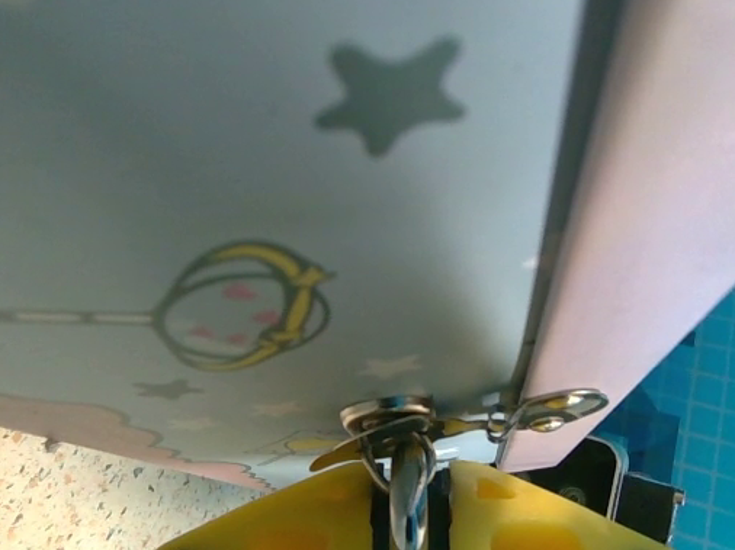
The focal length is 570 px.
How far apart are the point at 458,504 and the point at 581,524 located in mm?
16

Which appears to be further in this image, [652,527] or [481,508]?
[652,527]

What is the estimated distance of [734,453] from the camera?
61.8 centimetres

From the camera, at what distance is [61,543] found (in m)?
0.152

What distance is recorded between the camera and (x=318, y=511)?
0.073 meters

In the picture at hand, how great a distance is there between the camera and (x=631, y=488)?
17.6 centimetres

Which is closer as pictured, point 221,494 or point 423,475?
point 423,475

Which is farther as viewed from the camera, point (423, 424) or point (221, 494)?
point (221, 494)

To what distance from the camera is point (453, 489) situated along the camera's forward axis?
7.9cm

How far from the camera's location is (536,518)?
7.0 cm

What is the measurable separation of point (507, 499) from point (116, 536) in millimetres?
146

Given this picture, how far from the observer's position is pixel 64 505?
150 millimetres

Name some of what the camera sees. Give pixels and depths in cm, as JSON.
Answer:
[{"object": "padlock", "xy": [410, 489], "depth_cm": 6.3}, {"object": "hasp", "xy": [391, 418], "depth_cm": 7.4}]

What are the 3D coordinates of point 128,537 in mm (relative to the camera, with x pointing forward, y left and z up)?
(179, 75, -83)

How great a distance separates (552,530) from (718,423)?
0.700 m

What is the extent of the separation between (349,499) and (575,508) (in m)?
0.030

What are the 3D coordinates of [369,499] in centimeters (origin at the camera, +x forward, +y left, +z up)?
(7.6, 0.0, -3.0)

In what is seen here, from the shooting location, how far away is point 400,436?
0.239ft
